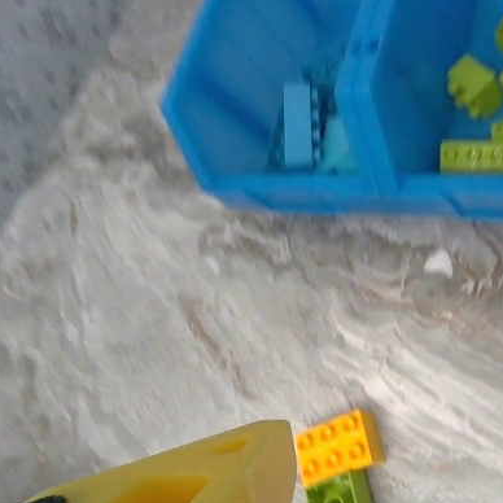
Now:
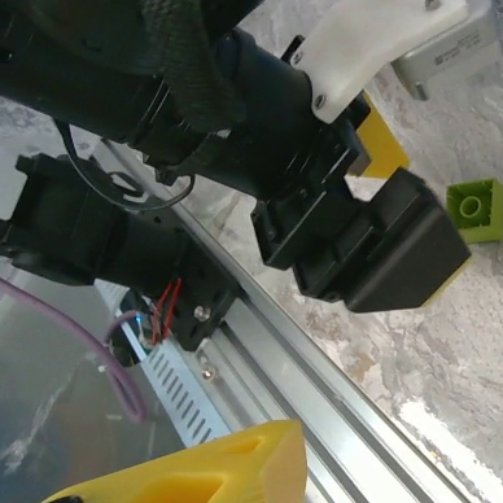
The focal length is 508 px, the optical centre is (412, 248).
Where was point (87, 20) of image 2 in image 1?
moved
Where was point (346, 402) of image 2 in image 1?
out of view
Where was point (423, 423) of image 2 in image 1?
out of view
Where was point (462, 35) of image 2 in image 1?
moved
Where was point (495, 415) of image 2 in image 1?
out of view
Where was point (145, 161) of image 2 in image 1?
moved
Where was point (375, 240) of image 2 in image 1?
out of view
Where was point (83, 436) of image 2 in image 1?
out of view
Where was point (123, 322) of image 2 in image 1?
out of view
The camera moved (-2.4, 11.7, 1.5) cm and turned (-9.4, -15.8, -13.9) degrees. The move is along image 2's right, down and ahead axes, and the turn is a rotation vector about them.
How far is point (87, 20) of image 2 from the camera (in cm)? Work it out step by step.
In image 1: it moved, so can't triangulate
Depth ≈ 11.8 cm
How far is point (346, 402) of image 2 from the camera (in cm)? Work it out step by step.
In image 1: out of view, so can't triangulate
Depth ≈ 32.1 cm
